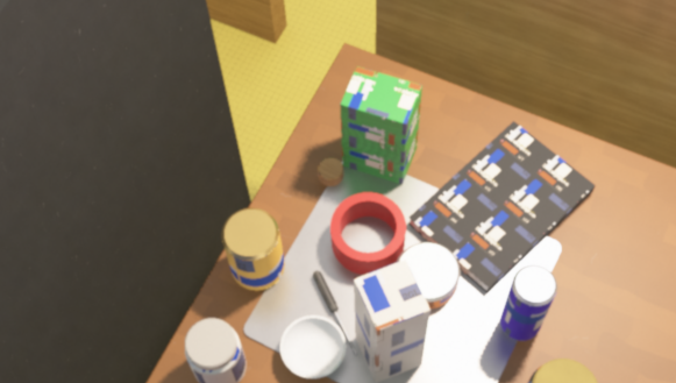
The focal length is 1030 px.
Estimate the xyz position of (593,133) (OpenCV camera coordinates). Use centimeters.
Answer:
(42.0, -9.5, 172.6)

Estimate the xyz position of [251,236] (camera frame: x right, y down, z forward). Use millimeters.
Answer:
(-109, 58, 1306)

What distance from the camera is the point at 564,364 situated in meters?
1.213

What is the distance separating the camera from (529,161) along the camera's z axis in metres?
1.448

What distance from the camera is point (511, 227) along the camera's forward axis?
1.402 meters

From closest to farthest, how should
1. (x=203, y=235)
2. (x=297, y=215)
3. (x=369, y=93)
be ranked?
(x=369, y=93), (x=297, y=215), (x=203, y=235)

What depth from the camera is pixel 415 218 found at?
1.412 meters

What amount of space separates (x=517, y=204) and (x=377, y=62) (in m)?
0.313

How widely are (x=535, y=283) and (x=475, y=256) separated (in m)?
0.153

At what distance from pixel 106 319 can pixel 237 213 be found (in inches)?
23.50

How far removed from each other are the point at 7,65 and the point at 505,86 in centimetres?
84.3

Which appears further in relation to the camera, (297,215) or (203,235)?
(203,235)

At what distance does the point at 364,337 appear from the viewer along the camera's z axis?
49.83 inches

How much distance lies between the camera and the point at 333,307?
1.363 m

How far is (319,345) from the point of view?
1349 mm

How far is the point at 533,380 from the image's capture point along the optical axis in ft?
3.960

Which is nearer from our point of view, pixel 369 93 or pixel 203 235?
pixel 369 93
